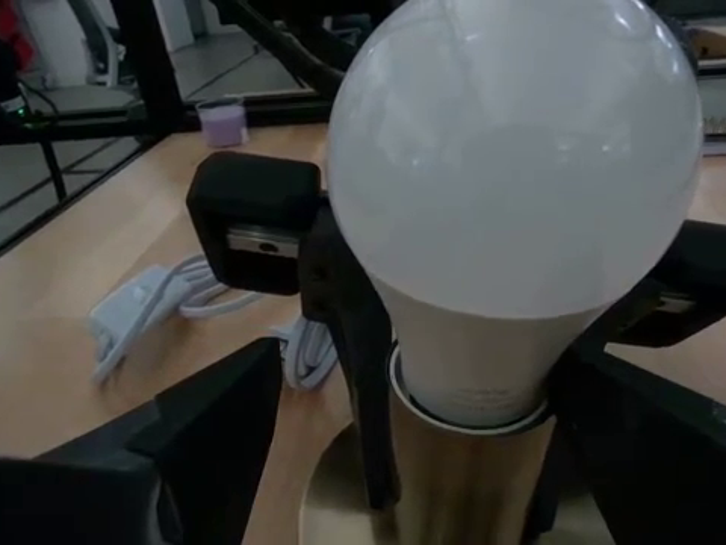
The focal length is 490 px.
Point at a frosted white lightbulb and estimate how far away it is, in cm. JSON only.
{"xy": [513, 141], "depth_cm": 6.6}
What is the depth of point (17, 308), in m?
0.30
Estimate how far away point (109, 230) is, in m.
0.38
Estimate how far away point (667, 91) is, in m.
0.07
